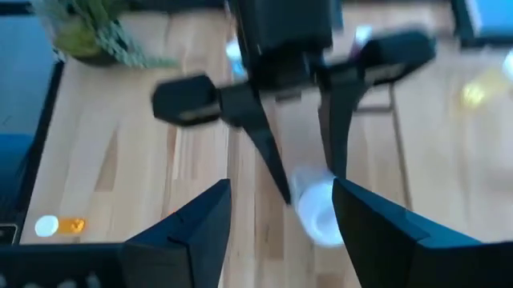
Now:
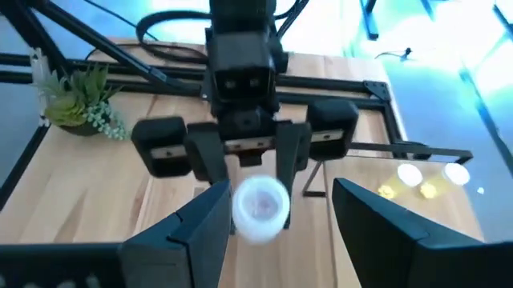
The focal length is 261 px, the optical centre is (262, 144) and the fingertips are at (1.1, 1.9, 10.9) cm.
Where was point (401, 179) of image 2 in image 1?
[504, 72]
